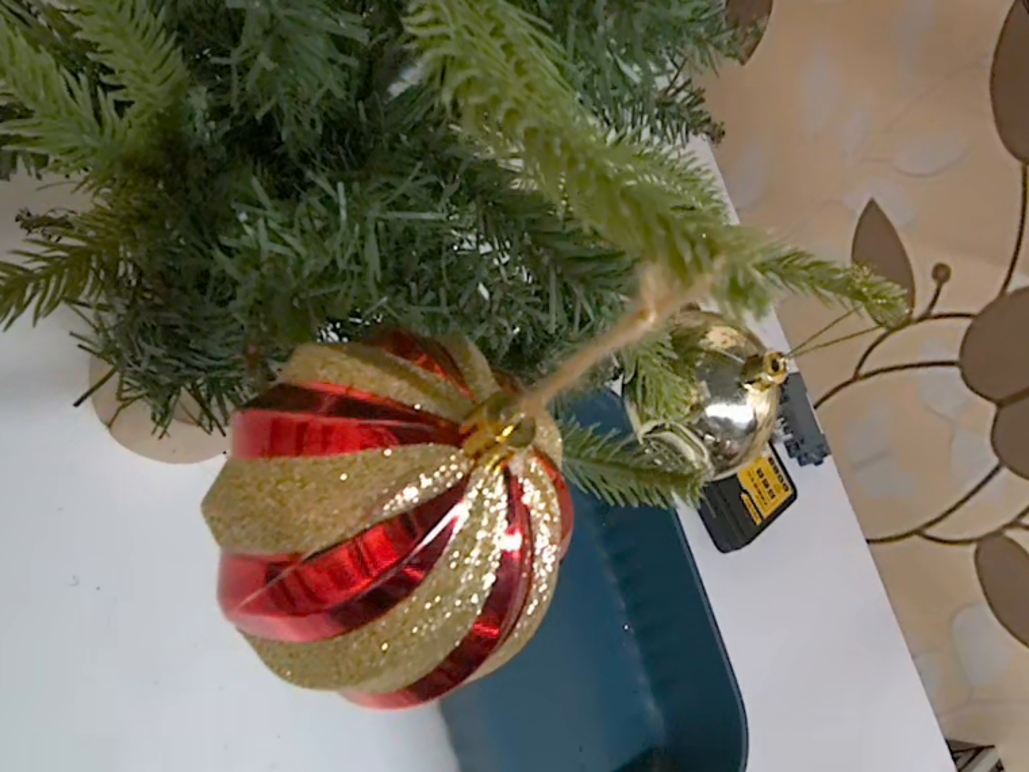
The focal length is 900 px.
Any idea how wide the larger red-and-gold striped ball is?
0.067m

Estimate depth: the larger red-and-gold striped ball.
0.164m

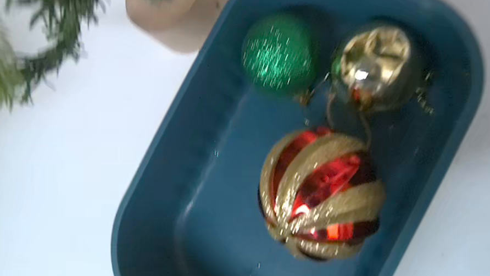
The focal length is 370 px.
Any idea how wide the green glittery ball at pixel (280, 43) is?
0.050m

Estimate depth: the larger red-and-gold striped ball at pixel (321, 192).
0.208m

